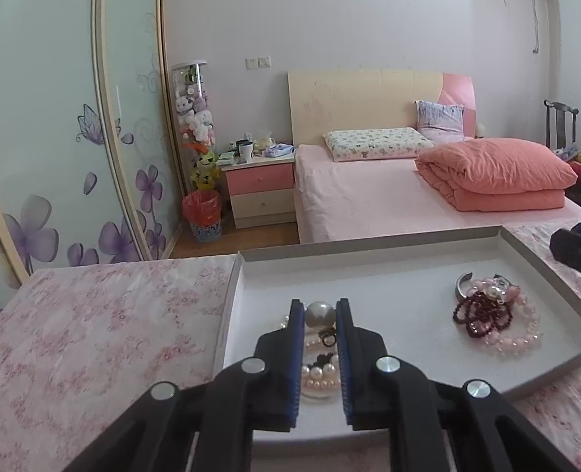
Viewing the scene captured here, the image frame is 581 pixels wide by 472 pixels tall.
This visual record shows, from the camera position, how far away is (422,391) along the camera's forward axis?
62mm

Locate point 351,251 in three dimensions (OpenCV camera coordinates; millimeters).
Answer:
(67, 17, 319)

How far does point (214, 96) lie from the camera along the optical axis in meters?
1.93

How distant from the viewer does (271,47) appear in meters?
1.78

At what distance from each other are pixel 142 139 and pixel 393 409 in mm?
1835

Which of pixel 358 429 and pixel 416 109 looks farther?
pixel 416 109

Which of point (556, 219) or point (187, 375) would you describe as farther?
point (556, 219)

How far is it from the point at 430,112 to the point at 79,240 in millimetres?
2239

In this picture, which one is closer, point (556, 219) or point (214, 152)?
point (556, 219)

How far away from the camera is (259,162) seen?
1.83 meters

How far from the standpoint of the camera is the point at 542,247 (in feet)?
1.01

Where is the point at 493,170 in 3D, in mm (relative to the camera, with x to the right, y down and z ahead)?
(793, -264, 952)

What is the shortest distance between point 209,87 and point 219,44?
33.8 cm

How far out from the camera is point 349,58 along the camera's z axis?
72.24 inches

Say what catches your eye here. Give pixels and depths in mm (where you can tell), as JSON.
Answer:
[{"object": "folded orange quilt", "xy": [495, 173], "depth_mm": 947}, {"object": "large grey pearl", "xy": [320, 314]}, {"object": "nightstand", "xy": [261, 190], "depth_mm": 1914}, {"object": "red bin", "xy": [202, 215], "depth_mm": 1843}, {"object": "pink bed", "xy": [394, 197], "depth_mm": 1218}, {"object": "silver cuff", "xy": [462, 285]}]

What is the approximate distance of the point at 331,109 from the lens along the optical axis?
1.94 m

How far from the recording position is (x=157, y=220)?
1.73 m

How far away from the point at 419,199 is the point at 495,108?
69.92 inches
